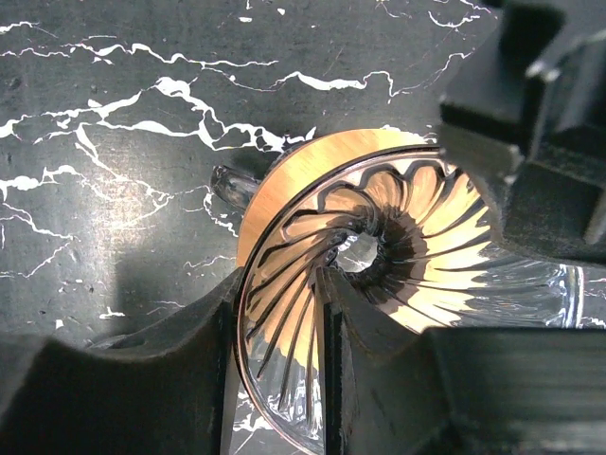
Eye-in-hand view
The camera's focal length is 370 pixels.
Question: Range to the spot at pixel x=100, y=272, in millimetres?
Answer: 253 mm

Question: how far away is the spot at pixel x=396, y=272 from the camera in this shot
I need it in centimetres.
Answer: 17.1 cm

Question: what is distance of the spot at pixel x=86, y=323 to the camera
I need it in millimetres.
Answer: 258 mm

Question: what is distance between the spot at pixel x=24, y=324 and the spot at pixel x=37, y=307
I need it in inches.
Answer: 0.6 in

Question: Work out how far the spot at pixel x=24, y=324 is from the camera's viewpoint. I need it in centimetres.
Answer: 25.0 cm

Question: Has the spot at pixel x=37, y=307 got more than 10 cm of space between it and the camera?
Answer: yes

